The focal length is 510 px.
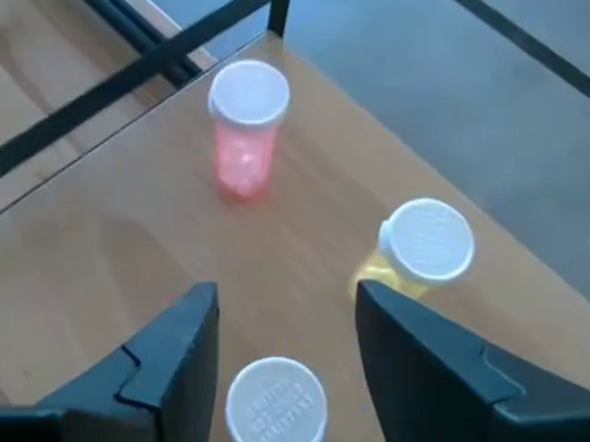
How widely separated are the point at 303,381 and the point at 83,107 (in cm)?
13.5

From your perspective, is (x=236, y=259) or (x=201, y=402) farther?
(x=236, y=259)

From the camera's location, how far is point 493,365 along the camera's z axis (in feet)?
0.235

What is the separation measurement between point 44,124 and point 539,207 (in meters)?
1.478

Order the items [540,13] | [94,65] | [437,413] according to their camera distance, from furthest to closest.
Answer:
[540,13]
[94,65]
[437,413]

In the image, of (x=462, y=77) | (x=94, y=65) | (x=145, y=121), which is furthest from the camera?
(x=462, y=77)

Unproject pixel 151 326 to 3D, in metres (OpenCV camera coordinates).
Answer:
(-0.023, 0.017, 0.079)

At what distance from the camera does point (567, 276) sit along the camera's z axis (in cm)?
137.8

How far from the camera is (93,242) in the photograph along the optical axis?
0.680 feet

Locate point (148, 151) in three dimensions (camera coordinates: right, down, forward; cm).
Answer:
(-6.9, -3.3, 23.0)

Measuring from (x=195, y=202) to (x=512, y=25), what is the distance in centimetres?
180.9

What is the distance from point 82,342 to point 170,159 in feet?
0.294

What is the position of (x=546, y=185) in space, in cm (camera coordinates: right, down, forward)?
(70.0, -10.0, 148.8)

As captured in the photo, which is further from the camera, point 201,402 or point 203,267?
point 203,267

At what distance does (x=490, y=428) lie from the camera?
2.47 inches

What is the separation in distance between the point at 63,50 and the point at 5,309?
310mm

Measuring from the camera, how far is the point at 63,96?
1.326 feet

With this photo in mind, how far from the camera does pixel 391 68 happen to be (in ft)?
5.239

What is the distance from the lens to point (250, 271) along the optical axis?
215 millimetres

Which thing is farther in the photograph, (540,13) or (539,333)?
(540,13)

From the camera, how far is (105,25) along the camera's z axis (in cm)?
43.9

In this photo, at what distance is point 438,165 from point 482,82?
0.360 metres

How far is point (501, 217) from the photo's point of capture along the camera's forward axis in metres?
1.424
